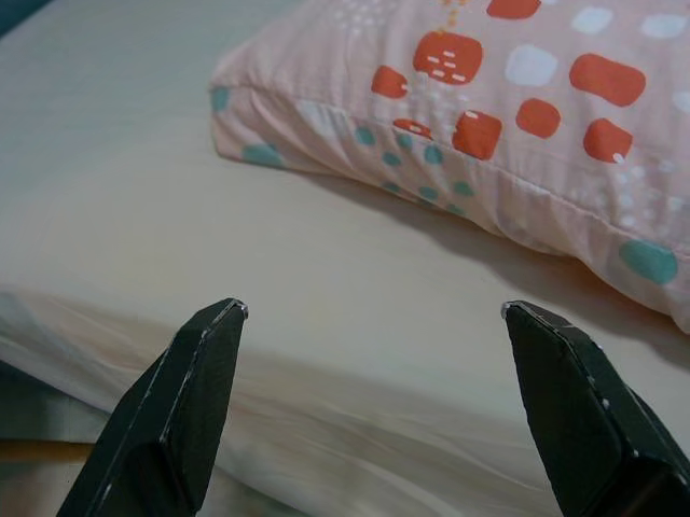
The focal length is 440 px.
Find the depth of the surface at 579,428. Answer in a sentence. Its depth is about 8 cm.
Find the depth of the surface at 633,361. Answer in a sentence. Its depth is about 26 cm.
Find the depth of the surface at 252,418. Answer in a sentence. Its depth is about 37 cm.
Find the depth of the surface at 349,125. Answer in a sentence. Its depth is about 31 cm.
Find the depth of the surface at 668,334. Answer in a sentence. Its depth is about 26 cm.
Find the depth of the surface at 274,461. Answer in a sentence. Its depth is about 39 cm.
Estimate the distance that separates the surface at 252,418 and the surface at 274,461. Answer in a sentence. I'd say 5 cm.
